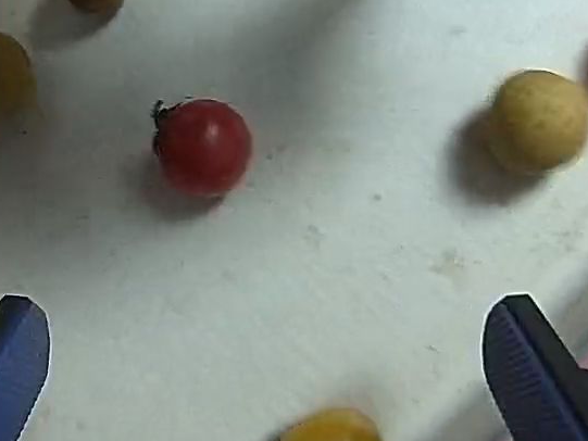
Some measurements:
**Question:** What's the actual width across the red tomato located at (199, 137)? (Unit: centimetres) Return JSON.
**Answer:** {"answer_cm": 2.3}

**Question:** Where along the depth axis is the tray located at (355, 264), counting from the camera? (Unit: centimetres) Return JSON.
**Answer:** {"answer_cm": 16.0}

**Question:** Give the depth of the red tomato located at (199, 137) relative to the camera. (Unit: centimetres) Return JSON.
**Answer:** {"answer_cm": 15.1}

